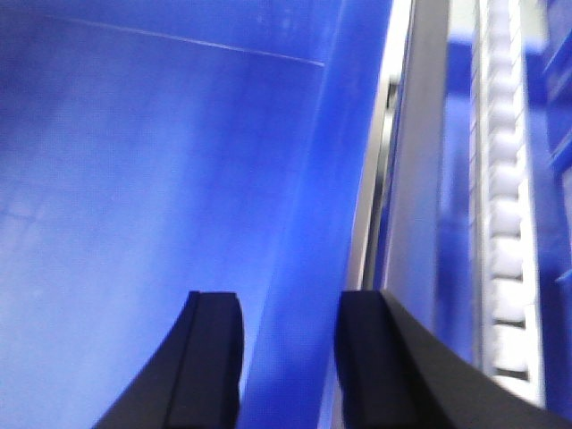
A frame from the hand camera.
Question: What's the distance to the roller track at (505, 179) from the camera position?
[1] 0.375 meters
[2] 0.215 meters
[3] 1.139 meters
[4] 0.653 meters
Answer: 1

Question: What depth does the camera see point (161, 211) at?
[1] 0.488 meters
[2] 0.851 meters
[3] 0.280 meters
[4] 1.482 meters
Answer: 3

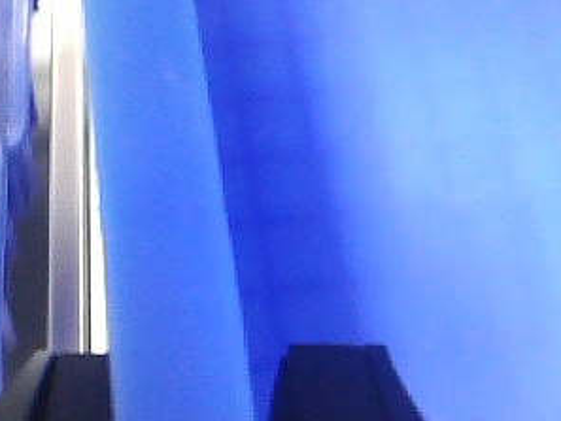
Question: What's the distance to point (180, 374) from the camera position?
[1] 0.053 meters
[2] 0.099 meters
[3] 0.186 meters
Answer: 2

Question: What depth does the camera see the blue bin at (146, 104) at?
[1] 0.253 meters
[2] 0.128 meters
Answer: 2

